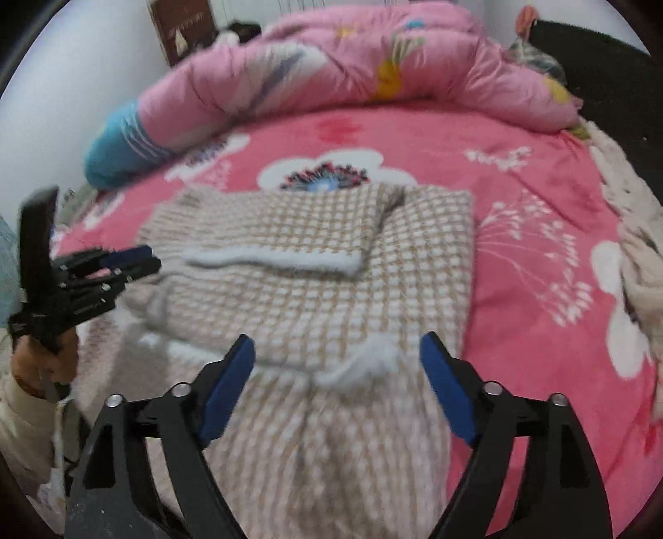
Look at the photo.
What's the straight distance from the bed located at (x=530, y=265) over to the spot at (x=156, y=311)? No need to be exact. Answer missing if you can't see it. 394 mm
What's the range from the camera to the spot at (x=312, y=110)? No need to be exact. 549 mm
